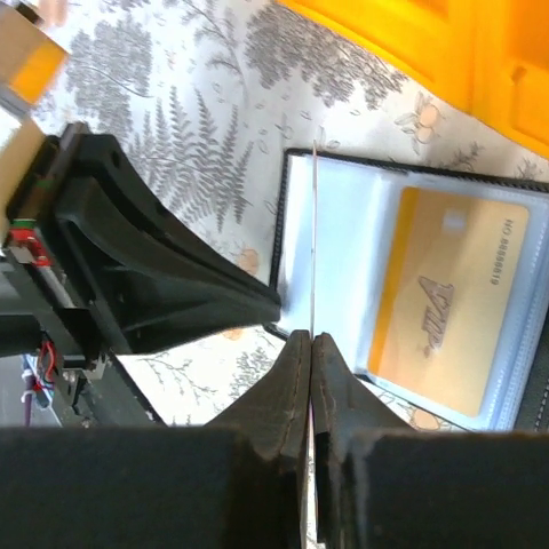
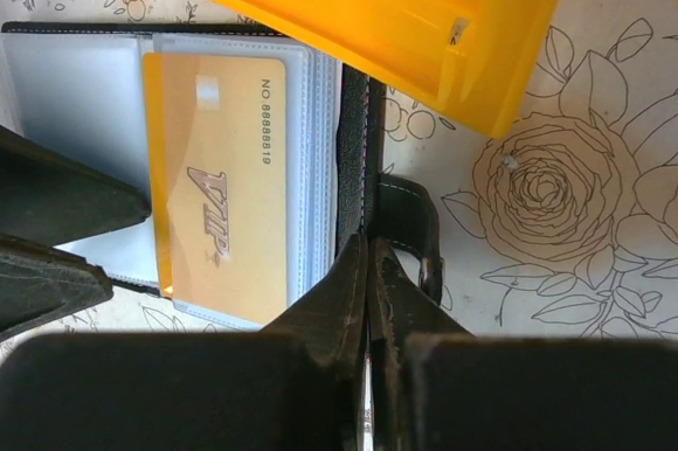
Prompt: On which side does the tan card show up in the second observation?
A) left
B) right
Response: A

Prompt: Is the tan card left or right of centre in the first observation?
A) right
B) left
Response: A

